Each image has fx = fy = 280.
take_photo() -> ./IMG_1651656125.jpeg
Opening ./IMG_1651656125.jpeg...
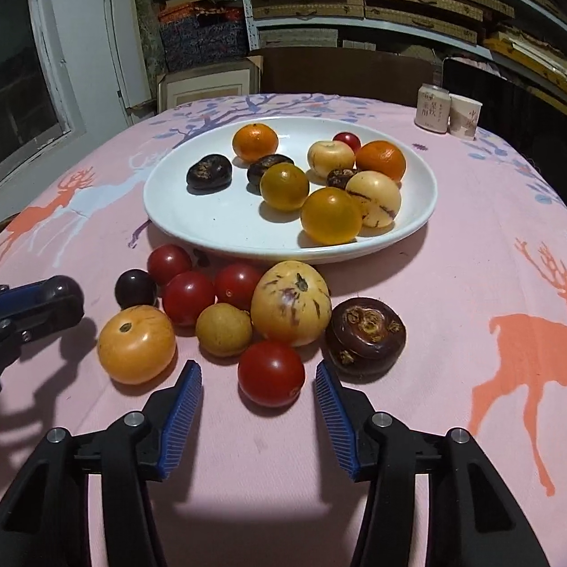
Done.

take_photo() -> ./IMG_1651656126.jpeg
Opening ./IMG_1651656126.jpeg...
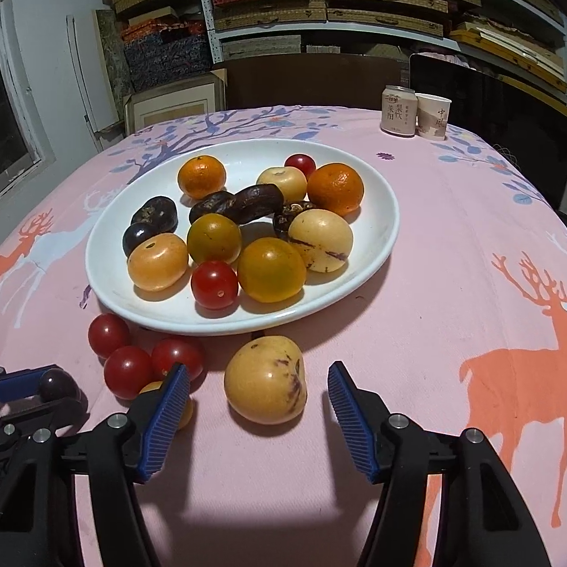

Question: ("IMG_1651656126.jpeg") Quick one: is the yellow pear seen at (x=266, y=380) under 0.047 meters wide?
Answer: yes

